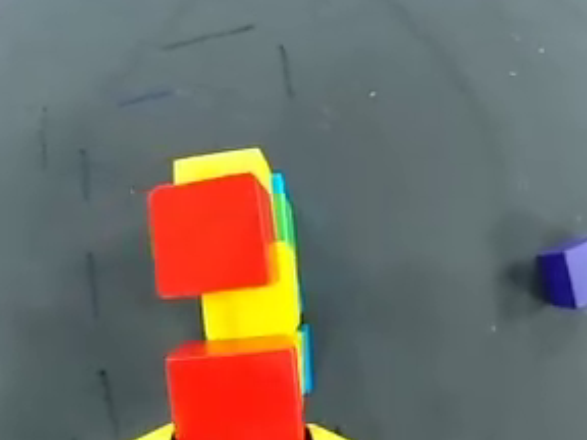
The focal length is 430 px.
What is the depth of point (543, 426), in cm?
19.2
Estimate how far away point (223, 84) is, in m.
0.235
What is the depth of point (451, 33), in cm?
21.0
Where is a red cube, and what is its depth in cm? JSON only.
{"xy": [235, 408], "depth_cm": 9.9}
